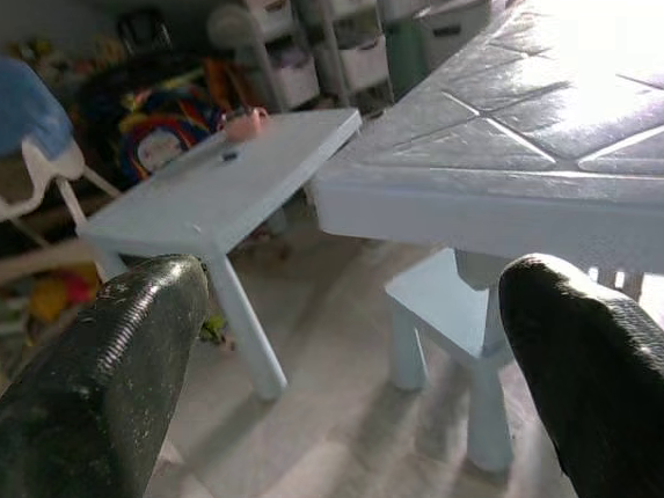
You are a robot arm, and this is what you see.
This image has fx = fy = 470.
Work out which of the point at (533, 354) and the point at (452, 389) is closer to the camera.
The point at (533, 354)
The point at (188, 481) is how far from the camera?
About 1.01 meters
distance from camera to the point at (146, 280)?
About 0.08 meters
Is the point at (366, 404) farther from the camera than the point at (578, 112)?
Yes
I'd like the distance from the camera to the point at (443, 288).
About 0.88 meters
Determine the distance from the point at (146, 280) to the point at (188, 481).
About 1.09 meters
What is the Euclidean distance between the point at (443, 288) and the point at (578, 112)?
About 0.56 meters
